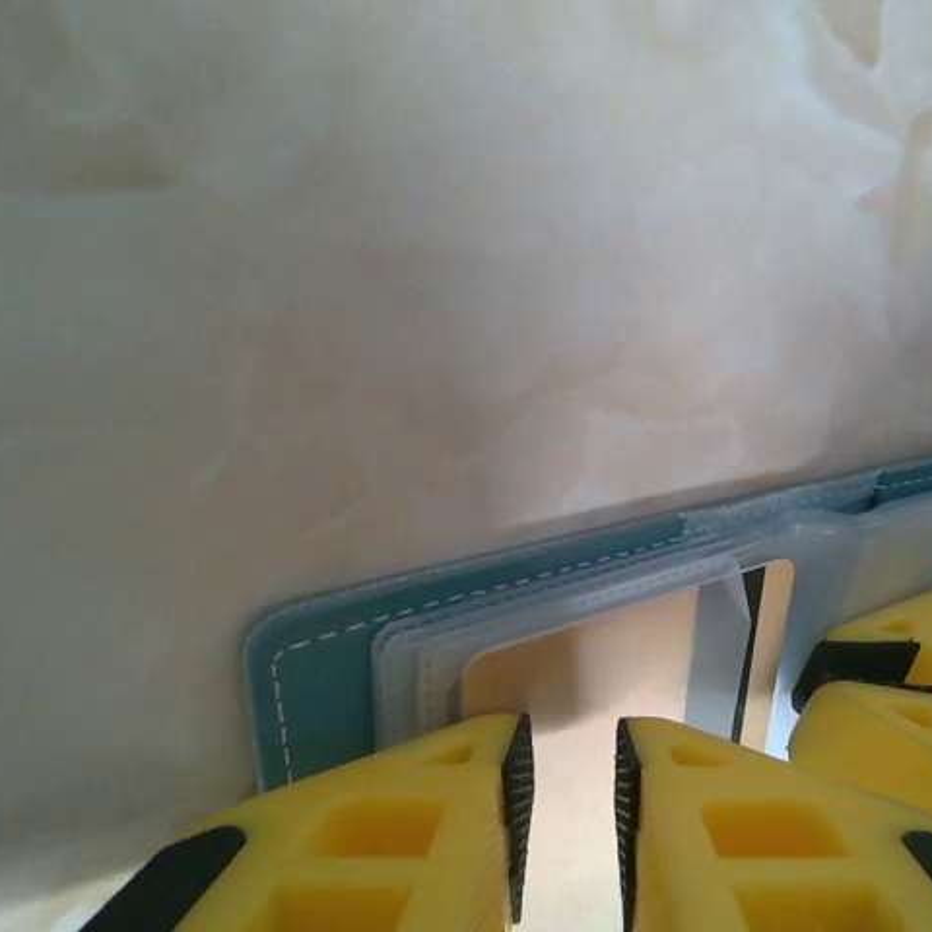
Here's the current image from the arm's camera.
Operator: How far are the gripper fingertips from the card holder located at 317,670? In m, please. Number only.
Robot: 0.032
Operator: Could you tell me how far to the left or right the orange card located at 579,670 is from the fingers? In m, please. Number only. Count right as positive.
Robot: 0.001
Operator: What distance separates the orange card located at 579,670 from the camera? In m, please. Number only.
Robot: 0.101
